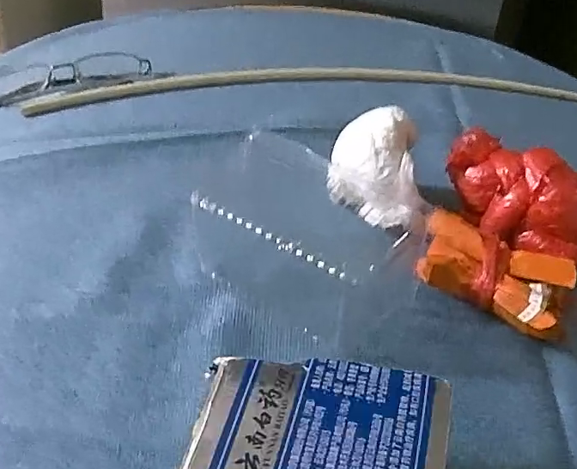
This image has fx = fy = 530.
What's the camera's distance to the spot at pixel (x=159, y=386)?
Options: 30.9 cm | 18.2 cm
18.2 cm
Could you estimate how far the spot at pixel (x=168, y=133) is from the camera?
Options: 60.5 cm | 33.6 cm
33.6 cm
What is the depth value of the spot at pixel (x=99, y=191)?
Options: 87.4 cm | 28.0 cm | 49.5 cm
28.0 cm
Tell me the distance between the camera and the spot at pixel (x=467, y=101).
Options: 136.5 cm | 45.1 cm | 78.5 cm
45.1 cm
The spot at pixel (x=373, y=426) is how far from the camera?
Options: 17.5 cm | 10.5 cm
10.5 cm
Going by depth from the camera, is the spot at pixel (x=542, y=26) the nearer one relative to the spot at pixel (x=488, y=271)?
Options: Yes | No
No
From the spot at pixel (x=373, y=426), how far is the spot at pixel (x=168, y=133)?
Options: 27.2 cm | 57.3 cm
27.2 cm
